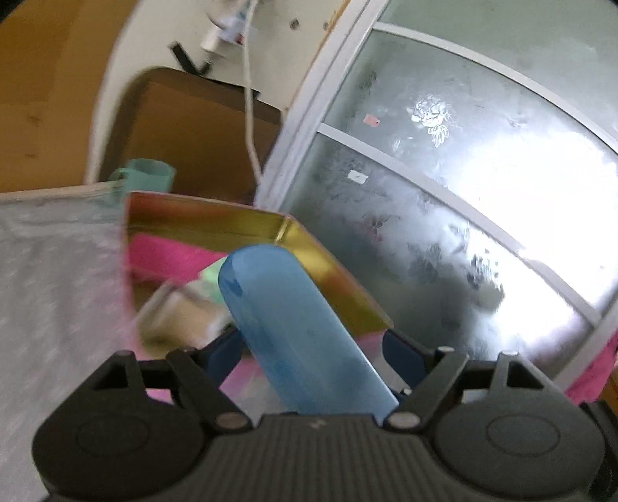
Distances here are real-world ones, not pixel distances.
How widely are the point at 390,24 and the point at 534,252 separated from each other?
0.540 metres

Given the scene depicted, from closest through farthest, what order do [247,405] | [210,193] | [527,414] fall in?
[527,414]
[247,405]
[210,193]

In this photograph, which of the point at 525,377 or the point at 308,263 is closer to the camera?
the point at 525,377

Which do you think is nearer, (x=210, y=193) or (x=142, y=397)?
(x=142, y=397)

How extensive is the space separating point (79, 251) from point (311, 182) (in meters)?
0.477

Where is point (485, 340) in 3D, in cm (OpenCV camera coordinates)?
(32.3, 16.0, 44.5)

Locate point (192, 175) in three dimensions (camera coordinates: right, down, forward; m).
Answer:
(-0.219, -0.143, 0.503)

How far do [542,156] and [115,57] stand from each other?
69.1 centimetres

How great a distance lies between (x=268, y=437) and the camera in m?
0.052

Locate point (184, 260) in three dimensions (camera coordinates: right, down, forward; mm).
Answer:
(-171, 11, 375)

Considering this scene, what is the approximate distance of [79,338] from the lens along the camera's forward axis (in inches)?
8.31

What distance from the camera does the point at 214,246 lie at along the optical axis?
1.555 ft

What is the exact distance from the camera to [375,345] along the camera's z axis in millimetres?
330

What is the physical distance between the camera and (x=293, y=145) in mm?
627

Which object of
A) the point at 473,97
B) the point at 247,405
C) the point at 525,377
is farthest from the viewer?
the point at 473,97

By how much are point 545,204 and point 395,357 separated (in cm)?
45.1

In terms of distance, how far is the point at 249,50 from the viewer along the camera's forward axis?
450 mm

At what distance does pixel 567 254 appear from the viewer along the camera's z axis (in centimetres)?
34.7

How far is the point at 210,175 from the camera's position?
536mm

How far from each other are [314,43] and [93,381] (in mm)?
697

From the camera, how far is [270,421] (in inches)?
2.28

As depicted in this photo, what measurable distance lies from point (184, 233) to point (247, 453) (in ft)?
1.479

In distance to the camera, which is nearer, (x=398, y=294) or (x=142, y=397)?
(x=142, y=397)
